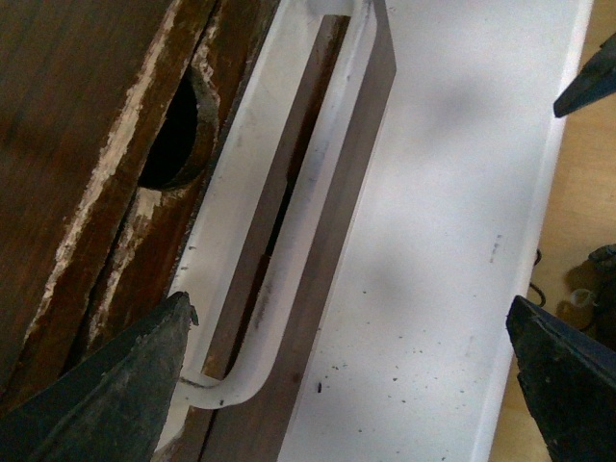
In camera coordinates, the spot at column 340, row 277 has a depth of 30 centimeters.
The Euclidean distance from the spot at column 166, row 444 to the spot at column 340, row 277 measures 18 centimeters.
From where the picture was taken, the spot at column 291, row 93 is about 17 centimeters away.
The scene depth at the spot at column 271, row 105 is 16 centimeters.
Of the two, the spot at column 612, row 194 and the spot at column 166, row 444, the farther is the spot at column 612, row 194.
From the viewpoint of this photo, the spot at column 284, row 122 is 17 centimeters away.
The camera sees the spot at column 275, row 140 at a depth of 17 centimeters.
